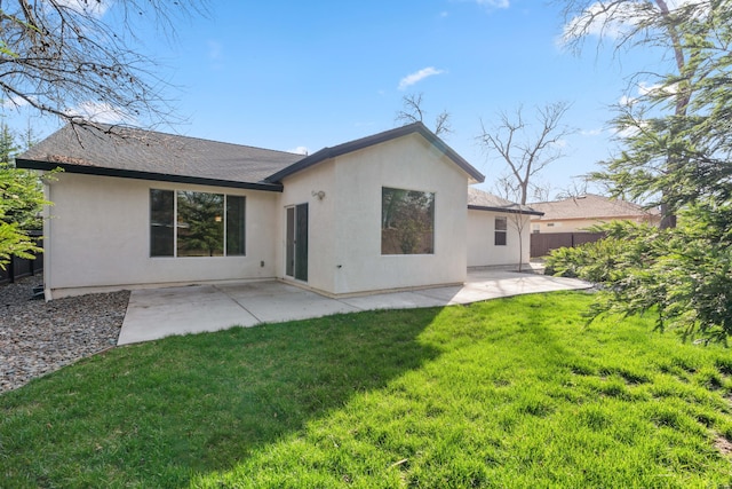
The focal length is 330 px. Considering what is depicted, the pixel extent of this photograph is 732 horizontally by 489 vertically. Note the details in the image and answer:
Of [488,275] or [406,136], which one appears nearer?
[406,136]

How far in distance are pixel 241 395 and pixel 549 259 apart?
10.4ft

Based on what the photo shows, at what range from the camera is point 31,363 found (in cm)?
396

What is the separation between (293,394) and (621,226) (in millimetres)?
3220

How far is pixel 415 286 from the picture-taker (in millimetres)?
9023

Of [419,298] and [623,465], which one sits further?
[419,298]

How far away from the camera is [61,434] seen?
8.22 feet

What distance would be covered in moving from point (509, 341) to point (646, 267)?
254cm

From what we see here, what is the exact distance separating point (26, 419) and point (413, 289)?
7.46 meters

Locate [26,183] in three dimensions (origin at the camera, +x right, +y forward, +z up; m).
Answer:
(-3.88, 3.79, 0.69)

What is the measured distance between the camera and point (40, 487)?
6.62ft

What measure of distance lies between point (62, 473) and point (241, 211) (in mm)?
8290

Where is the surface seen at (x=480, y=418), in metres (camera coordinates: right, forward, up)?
(0.95, 2.74, -1.44)

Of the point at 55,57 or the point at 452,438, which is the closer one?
the point at 452,438

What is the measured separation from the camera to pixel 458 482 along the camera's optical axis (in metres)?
2.05

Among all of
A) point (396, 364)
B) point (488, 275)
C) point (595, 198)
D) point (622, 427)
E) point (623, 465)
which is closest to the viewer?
point (623, 465)

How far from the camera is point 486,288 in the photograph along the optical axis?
9.36 m

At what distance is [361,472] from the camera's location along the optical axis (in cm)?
215

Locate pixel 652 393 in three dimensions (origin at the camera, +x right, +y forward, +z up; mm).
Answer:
(2793, 3227, -1449)

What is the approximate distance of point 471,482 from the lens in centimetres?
206

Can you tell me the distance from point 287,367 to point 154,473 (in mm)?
1721

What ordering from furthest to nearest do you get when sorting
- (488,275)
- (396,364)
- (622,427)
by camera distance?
(488,275), (396,364), (622,427)

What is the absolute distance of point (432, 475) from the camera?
6.92ft
